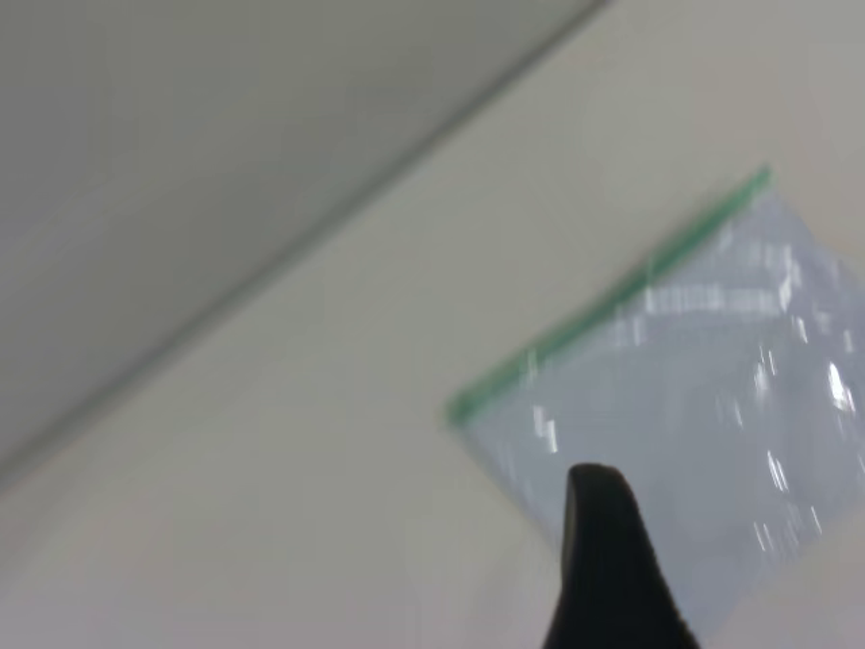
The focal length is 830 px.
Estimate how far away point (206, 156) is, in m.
0.510
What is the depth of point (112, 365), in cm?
61.9
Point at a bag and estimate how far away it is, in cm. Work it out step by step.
Position in the image: (703, 365)
Endpoints: (607, 294), (812, 540)
Apparent size = sqrt((812 - 607)^2 + (540 - 294)^2) = 320 px
Real size ≈ 22.0 cm
Depth = focal length * real size / apparent size = 830 * 22.0 / 320 = 57.1 cm
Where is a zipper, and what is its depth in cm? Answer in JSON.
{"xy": [608, 298], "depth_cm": 62.4}
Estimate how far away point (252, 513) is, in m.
0.609
